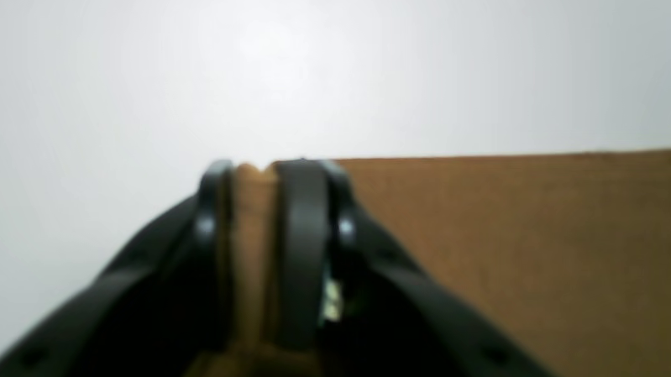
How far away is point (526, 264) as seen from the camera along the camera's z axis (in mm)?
143

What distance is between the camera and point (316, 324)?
0.321 ft

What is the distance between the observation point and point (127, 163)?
0.12 metres

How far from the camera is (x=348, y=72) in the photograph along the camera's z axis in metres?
0.13

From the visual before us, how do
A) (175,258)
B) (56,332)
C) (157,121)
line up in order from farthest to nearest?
(157,121), (175,258), (56,332)

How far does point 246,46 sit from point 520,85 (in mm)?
80

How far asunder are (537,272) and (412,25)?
0.08 metres

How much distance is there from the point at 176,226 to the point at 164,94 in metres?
0.04

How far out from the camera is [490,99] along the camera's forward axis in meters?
0.14

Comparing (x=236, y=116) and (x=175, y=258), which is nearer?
(x=175, y=258)

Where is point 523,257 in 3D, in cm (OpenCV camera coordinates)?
(5.5, 2.1, 14.3)

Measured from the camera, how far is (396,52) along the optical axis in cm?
13.6

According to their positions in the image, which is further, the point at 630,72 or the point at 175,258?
the point at 630,72

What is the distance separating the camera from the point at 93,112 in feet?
0.38

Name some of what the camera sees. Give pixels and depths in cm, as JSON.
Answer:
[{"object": "T-shirt", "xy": [604, 270], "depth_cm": 14.7}]

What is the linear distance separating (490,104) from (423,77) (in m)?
0.02

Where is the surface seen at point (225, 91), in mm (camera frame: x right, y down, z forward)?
(-30, -27, 124)

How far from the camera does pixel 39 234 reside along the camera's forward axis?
110 mm
